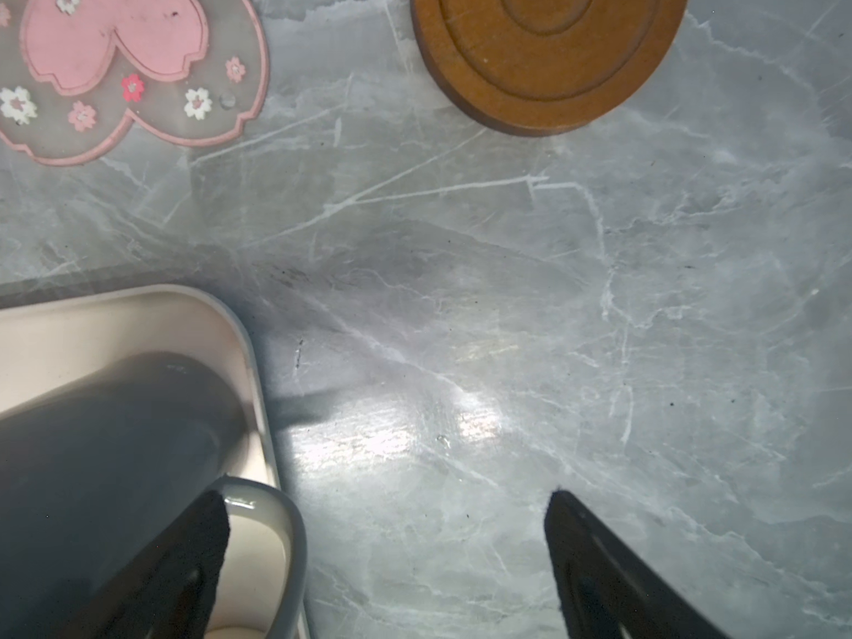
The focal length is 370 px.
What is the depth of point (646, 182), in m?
0.166
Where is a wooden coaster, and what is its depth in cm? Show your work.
Location: (539, 53)
Edge pixels: (423, 57), (662, 57)
Size in the image = 662 − 423 = 239 px
Real size ≈ 9.6 cm
Distance = focal length × real size / size in the image = 370 × 9.6 / 239 = 14.9 cm
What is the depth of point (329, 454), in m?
0.180
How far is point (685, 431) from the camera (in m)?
0.182
